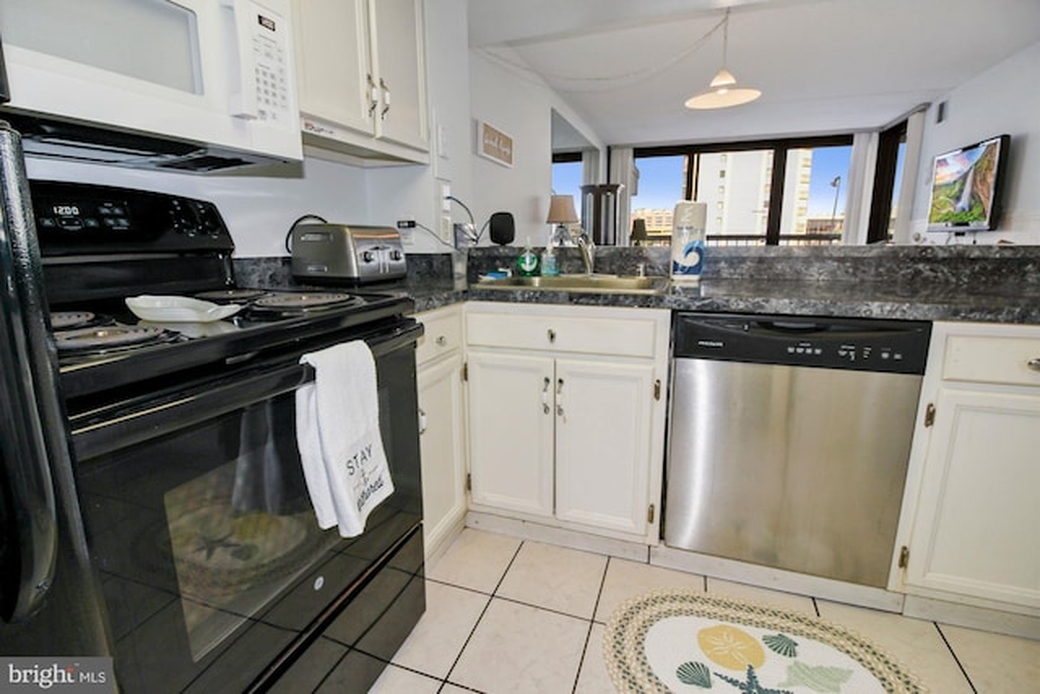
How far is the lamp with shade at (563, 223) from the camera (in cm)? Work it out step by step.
Edges: (560, 194), (565, 247)
True span ≈ 40.5 cm
Span in pixels = √((565 − 560)² + (247 − 194)²) = 53 px
Focal length ≈ 490 px
Depth = focal length × true span / span in pixels = 490 × 40.5 / 53 = 374.4 cm
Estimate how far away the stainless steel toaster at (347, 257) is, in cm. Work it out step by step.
Edges: (289, 252), (406, 255)
True span ≈ 36.4 cm
Span in pixels = √((406 − 289)² + (255 − 252)²) = 117 px
Depth = focal length × true span / span in pixels = 490 × 36.4 / 117 = 152.4 cm
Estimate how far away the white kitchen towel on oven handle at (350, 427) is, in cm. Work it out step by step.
Edges: (326, 348), (355, 537)
True span ≈ 35.3 cm
Span in pixels = √((355 − 326)² + (537 − 348)²) = 191 px
Depth = focal length × true span / span in pixels = 490 × 35.3 / 191 = 90.6 cm
